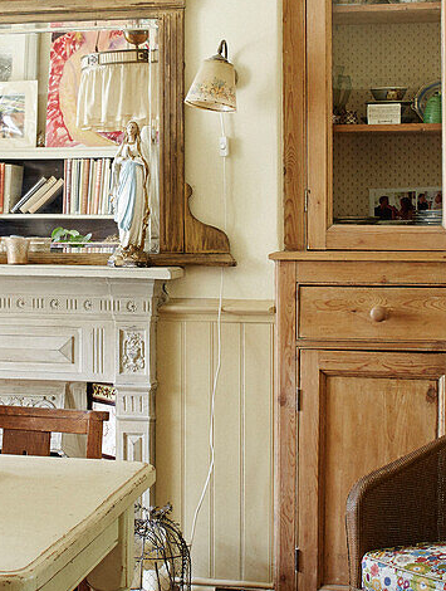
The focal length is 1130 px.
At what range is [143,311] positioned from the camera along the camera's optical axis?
3574 mm

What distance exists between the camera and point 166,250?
367cm

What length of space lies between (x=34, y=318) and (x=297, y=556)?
3.69 ft

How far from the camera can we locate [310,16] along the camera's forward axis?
11.7 ft

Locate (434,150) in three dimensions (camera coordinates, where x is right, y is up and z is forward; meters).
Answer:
(0.64, 0.44, 3.53)

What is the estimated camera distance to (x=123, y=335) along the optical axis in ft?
11.8

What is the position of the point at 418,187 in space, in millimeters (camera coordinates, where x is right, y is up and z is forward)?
(597, 329, 3536)

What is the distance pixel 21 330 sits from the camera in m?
3.66

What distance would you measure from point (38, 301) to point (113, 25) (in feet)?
3.09

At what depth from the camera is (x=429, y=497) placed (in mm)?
3258

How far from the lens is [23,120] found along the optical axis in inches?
148

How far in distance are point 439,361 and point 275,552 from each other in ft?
2.59

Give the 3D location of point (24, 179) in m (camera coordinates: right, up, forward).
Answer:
(-0.67, 0.39, 3.77)

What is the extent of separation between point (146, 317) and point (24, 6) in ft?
3.70

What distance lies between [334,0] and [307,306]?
3.14 ft

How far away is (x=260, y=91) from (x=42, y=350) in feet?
3.59

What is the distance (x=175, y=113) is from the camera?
12.1 feet

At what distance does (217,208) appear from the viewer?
368 centimetres
